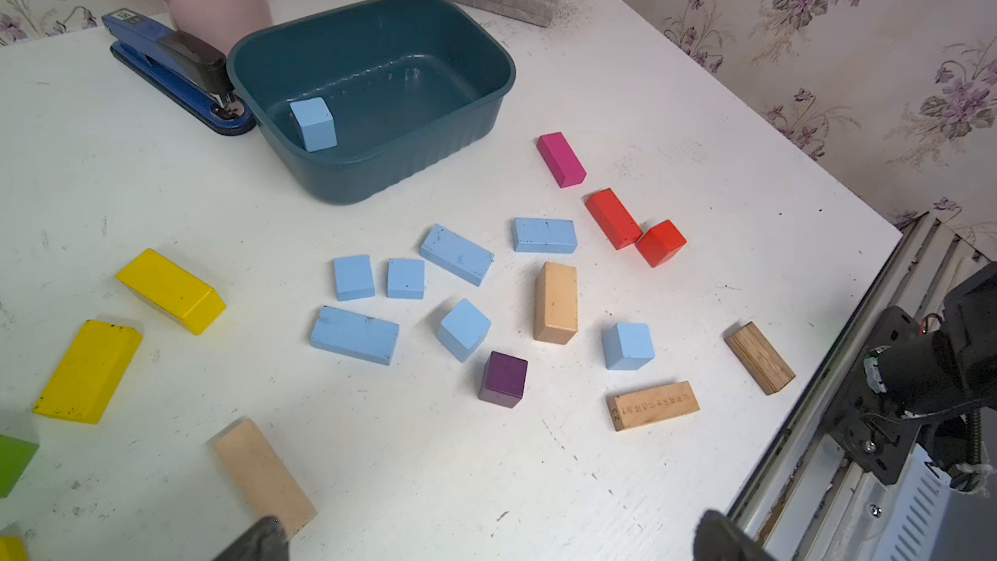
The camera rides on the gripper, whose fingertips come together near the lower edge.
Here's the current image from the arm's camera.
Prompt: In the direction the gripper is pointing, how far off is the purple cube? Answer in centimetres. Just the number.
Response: 18.9

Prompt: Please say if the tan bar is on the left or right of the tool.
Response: left

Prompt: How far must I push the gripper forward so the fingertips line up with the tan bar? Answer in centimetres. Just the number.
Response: 12.1

